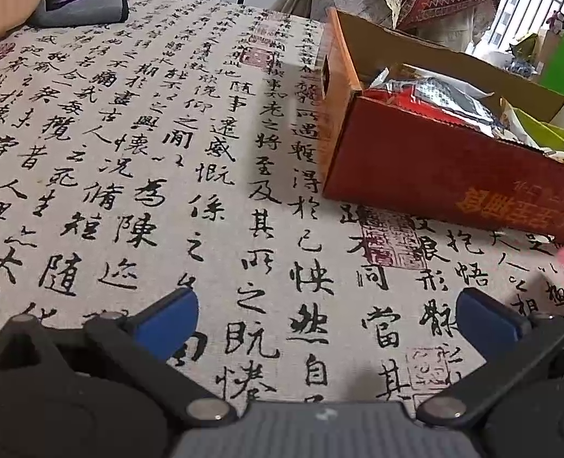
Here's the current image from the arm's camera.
How far away does the surface at (428,114) sit from the point where this was shot?
207 millimetres.
Could you estimate how much farther the surface at (413,218) is from the camera than the surface at (210,411)?
191 millimetres.
How far does the camera sit from the surface at (222,332)?
167 millimetres.
How far is the surface at (210,411) from the surface at (314,310)?
126 millimetres.
Is the surface at (315,211) further back in the scene than the surface at (452,356)? Reply YES or NO.
YES.
depth of the surface at (314,310)
186 millimetres.
Work out how far the surface at (428,114) is from the surface at (222,332).
156 millimetres.
